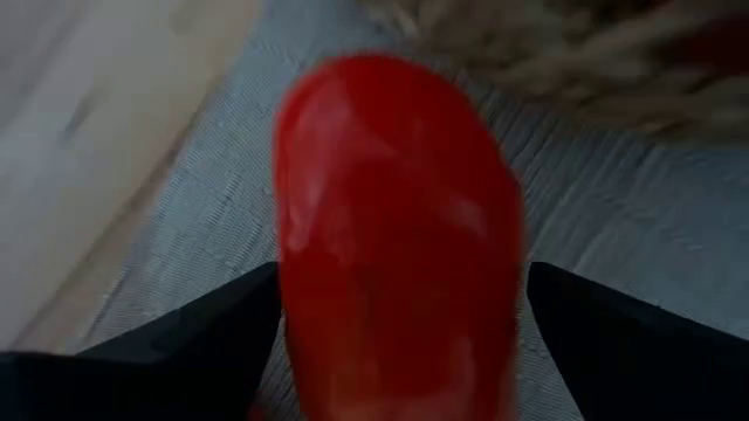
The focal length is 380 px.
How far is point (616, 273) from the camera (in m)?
0.127
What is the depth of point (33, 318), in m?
0.153
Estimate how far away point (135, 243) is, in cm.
14.6
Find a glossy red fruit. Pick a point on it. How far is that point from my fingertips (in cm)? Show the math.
Where the fingertips would meet: pixel (412, 280), depth ≈ 11.0 cm
Glossy red fruit: pixel (398, 176), depth ≈ 9.3 cm
Forward = object depth - fingertip depth = 9.3 - 11.0 = -1.7 cm
Right of the fingertips ≈ -0.5 cm
Down from the fingertips ≈ -2.8 cm
Total distance = √(forward² + right² + down²) = √((-1.7)² + (-0.5)² + (-2.8)²) = 3.3 cm
